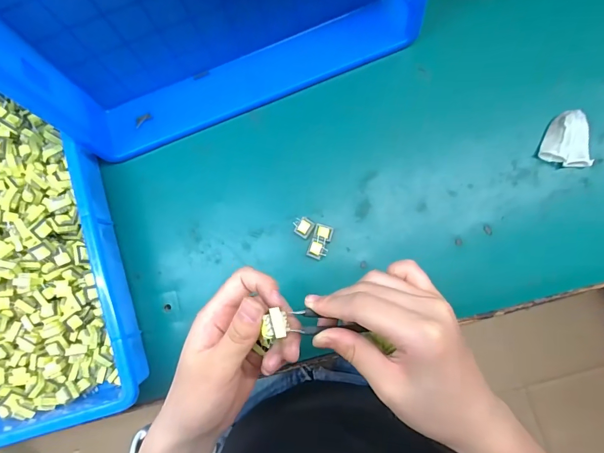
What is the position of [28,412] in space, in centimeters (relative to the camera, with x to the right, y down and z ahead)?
(-26.9, 18.3, 37.8)

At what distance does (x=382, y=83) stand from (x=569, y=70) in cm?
20.6

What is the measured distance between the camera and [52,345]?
0.390 m

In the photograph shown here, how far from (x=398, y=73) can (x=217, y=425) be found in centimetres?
39.1

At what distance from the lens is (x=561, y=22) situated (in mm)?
426

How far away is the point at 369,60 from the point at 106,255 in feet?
1.144

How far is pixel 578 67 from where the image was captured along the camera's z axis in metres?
0.422

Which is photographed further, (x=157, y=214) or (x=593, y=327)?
(x=593, y=327)

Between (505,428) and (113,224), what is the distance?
40.8 centimetres

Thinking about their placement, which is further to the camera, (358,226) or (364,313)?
(358,226)

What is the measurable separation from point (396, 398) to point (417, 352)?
3.7 centimetres

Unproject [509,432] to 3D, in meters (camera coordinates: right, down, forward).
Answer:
(0.135, 0.134, 0.249)

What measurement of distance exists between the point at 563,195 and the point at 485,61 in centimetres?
17.1

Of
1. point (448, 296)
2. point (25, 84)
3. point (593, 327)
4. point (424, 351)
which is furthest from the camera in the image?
point (593, 327)

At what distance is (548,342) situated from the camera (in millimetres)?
1282

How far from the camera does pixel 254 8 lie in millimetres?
384

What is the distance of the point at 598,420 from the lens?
4.050 ft

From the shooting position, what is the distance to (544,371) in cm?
130.1

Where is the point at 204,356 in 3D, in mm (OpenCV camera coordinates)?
(-65, 88, 258)

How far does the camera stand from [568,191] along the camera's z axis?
0.406 metres

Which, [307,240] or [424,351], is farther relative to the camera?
[307,240]

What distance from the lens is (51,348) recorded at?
1.276 ft

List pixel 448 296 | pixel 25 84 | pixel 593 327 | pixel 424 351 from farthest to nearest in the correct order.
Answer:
pixel 593 327
pixel 448 296
pixel 25 84
pixel 424 351
